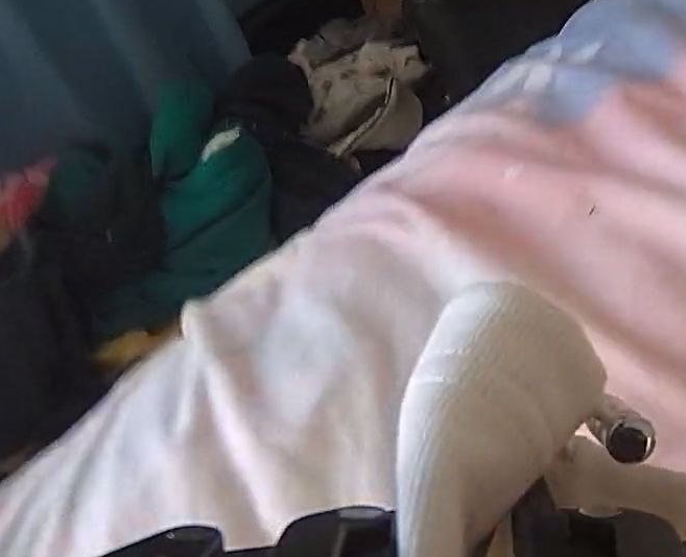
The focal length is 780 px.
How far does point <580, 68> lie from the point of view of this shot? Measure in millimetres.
362
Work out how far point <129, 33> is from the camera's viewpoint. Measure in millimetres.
1249
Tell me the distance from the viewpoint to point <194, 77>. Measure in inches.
51.5
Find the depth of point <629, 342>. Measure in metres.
0.213
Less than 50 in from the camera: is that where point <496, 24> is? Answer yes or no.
Yes
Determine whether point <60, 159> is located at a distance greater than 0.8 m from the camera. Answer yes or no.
Yes
